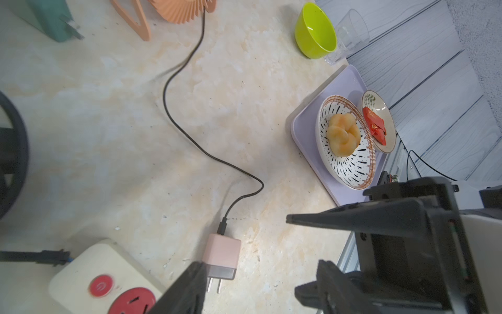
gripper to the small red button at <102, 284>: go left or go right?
left
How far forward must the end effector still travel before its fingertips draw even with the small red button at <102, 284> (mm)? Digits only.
29
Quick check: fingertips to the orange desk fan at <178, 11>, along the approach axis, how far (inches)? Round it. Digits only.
9
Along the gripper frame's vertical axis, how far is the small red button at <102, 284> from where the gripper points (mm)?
65 down
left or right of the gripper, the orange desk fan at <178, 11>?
left
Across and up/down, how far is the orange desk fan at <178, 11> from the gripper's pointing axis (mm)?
99 left, 151 up
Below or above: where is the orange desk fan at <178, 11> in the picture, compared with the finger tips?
above
